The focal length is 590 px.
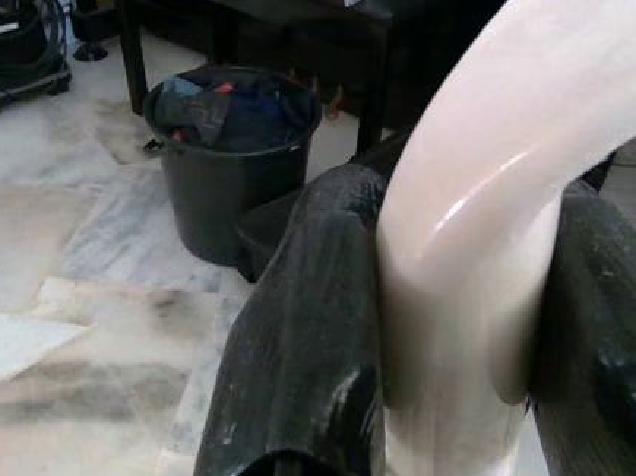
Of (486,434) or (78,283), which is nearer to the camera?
(486,434)

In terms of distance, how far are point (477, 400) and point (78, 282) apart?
3.487 feet

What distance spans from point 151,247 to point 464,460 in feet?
3.527

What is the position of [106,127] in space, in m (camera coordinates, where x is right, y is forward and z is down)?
(-0.481, 1.375, -0.258)

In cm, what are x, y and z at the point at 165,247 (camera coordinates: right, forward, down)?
(-27.4, 111.4, 1.3)

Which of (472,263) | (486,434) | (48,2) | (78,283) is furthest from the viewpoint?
(48,2)

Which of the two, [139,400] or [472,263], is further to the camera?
[139,400]

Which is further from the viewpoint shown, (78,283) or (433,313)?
(78,283)

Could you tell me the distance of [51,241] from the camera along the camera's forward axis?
1.114 m

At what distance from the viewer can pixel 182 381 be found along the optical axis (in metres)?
0.924

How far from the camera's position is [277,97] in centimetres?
100.6

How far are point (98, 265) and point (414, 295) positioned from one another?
108.8 cm

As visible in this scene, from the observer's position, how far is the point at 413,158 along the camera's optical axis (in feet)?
0.212

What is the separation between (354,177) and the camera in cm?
8.2

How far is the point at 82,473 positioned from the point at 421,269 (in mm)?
889

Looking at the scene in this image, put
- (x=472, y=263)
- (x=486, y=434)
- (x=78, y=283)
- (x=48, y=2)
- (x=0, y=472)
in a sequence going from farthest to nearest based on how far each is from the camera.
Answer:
1. (x=48, y=2)
2. (x=78, y=283)
3. (x=0, y=472)
4. (x=486, y=434)
5. (x=472, y=263)

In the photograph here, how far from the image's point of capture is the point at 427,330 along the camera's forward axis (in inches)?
2.65

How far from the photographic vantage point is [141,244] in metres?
1.117

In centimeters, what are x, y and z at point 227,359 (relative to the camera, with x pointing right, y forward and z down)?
(-1.0, 6.9, 1.3)

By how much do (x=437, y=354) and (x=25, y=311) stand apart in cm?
105.6

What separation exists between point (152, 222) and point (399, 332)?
1136mm

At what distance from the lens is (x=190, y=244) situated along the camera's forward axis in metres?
1.089

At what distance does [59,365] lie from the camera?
0.938m
